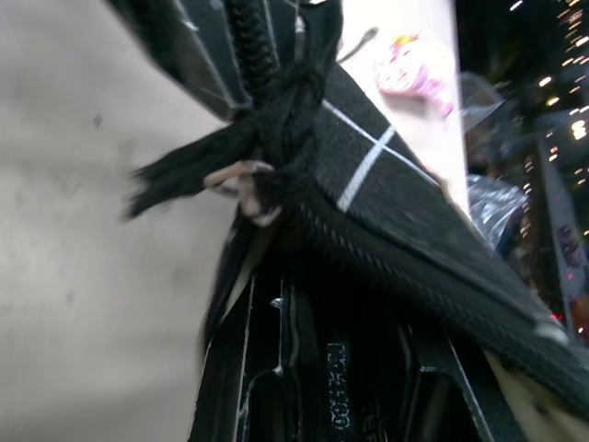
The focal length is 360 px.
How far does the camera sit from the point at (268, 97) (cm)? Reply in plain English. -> The point at (268, 97) is at a depth of 6.1 cm.
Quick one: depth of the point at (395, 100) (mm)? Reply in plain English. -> The z-distance from the camera to the point at (395, 100) is 405 mm.
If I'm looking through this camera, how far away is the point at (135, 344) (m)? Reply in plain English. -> The point at (135, 344) appears at a camera distance of 0.170 m.
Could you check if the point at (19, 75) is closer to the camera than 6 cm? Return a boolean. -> False
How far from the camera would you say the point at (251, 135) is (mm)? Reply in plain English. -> The point at (251, 135) has a depth from the camera of 61 mm.
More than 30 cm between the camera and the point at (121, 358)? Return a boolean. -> False
